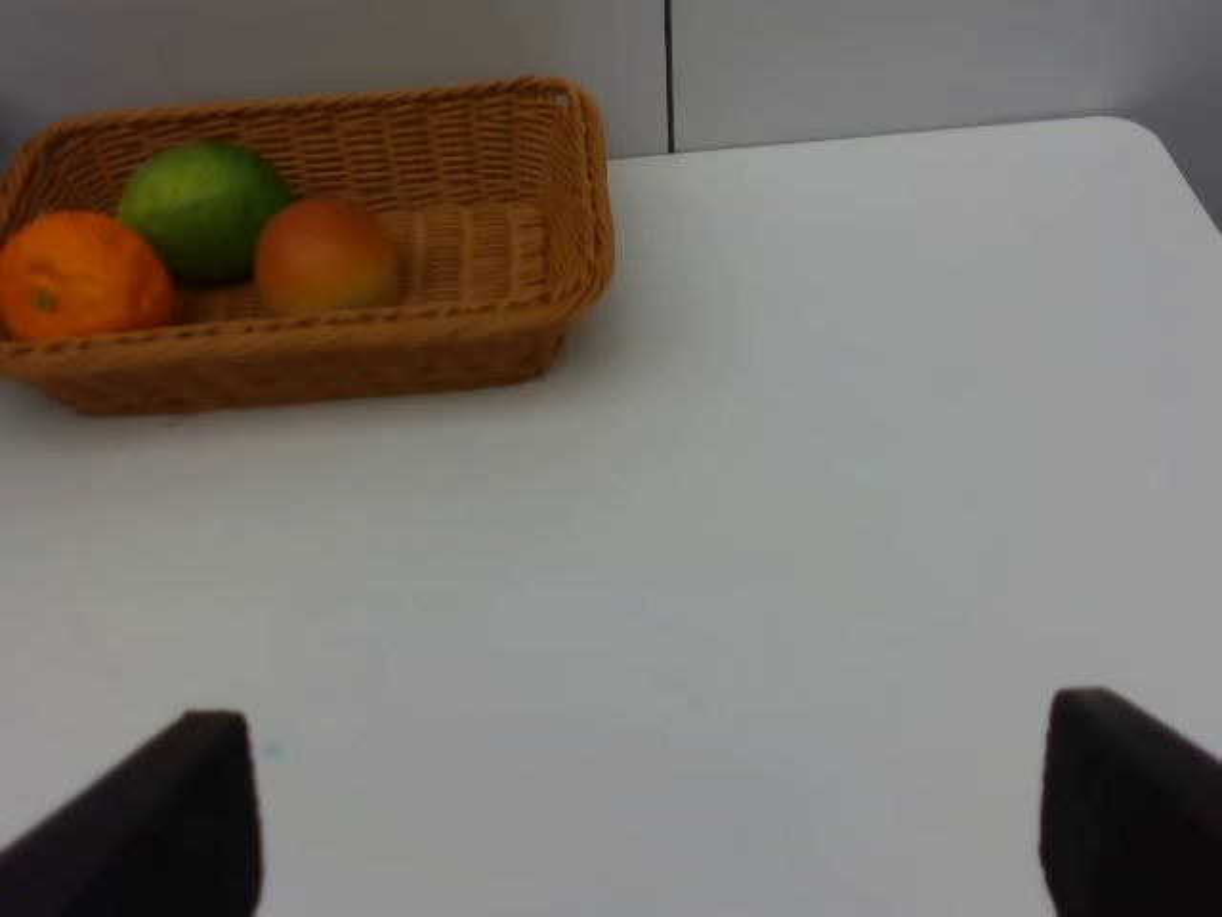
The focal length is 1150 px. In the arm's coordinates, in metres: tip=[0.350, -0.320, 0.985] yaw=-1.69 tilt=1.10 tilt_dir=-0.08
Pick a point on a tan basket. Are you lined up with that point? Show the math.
Tan basket: pixel (327, 352)
Spot straight below the gripper: below the picture
Gap right in the picture ≈ -0.134 m
Gap up in the picture ≈ 0.287 m
Picture right, in the arm's axes = (cos(yaw), sin(yaw)) = (cos(-1.69), sin(-1.69)) = (-0.119, -0.993)
Picture up, in the arm's axes = (-sin(yaw), cos(yaw)) = (0.993, -0.119)
Move = gap right · picture right + gap up · picture up = -0.134 · (-0.119, -0.993) + 0.287 · (0.993, -0.119) = (0.301, 0.099) m
Goal = tip + move = (0.350, -0.320) + (0.301, 0.099) = (0.651, -0.221) m
Distance to move = √(0.301² + 0.099²) = 0.317 m
Lined up (within 0.02 m)? 0.317 ≥ 0.02, so no
